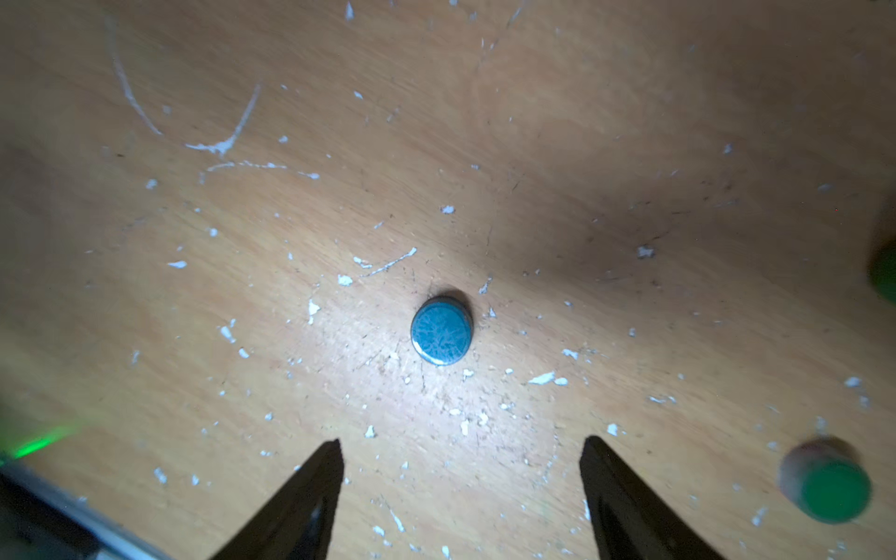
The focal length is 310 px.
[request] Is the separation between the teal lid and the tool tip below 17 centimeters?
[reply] yes
